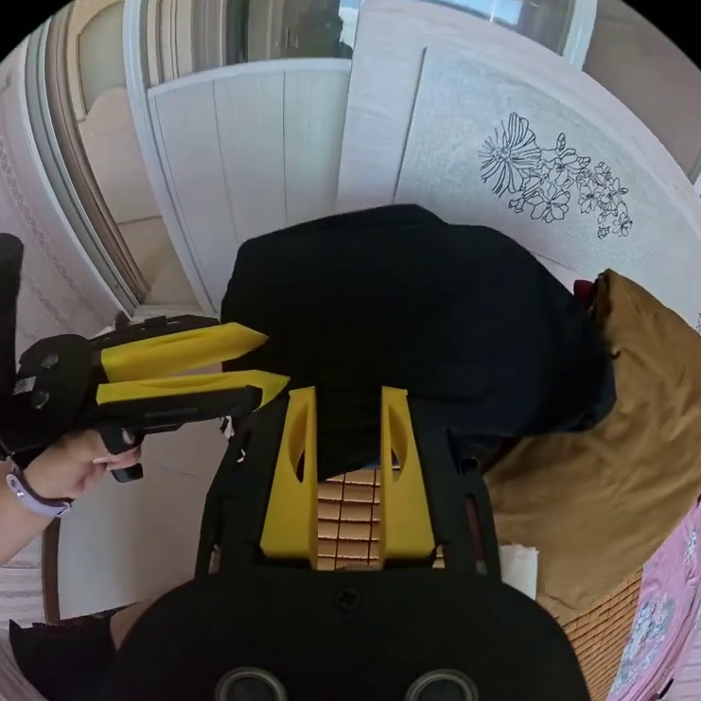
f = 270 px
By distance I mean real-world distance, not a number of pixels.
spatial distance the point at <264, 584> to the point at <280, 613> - 7 millimetres
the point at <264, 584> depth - 39 millimetres
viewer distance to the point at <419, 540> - 54 millimetres
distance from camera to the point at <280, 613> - 34 millimetres
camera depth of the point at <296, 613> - 34 millimetres
